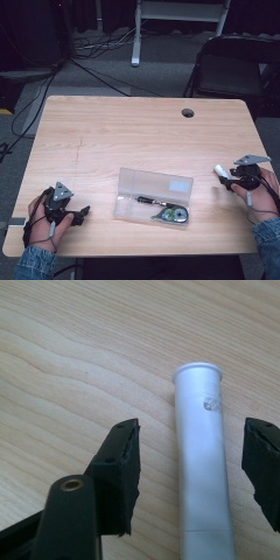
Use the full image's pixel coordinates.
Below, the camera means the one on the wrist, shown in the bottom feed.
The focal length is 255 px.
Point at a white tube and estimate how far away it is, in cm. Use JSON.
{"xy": [202, 461], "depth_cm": 11.2}
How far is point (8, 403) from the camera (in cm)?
13.8
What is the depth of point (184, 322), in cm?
17.3
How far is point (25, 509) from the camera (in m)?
0.12
